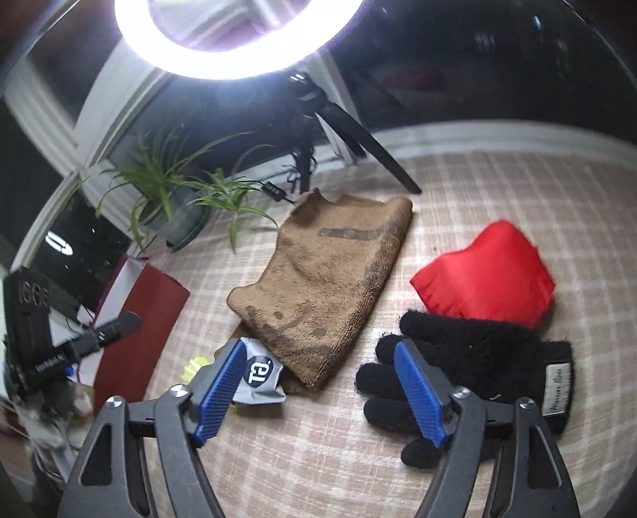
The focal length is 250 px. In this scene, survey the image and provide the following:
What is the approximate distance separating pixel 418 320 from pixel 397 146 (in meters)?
0.30

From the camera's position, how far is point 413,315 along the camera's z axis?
199 mm

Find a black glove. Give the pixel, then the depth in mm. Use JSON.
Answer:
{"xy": [470, 359], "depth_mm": 145}

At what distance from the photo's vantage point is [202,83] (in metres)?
0.30

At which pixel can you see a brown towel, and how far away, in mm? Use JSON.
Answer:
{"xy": [331, 275], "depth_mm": 272}

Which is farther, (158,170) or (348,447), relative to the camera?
(158,170)

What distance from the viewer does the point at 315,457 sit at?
0.18 meters

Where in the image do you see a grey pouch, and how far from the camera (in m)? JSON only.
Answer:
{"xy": [261, 377], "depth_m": 0.230}

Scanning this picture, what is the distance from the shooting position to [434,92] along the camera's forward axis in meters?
0.28

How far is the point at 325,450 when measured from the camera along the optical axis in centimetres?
18.4

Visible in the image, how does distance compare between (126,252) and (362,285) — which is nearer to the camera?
(362,285)

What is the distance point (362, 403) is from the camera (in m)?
0.20

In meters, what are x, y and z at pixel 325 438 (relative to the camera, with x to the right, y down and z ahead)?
(0.005, 0.147, 0.190)

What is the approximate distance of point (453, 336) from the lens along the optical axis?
0.16 metres

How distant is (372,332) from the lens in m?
0.23

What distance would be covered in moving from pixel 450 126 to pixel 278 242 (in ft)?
1.12

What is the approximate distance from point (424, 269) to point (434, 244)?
0.07 m

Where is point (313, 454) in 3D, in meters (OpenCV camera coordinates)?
(-0.006, 0.164, 0.185)

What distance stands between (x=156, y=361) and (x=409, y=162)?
0.53 metres

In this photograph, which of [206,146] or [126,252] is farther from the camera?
[126,252]
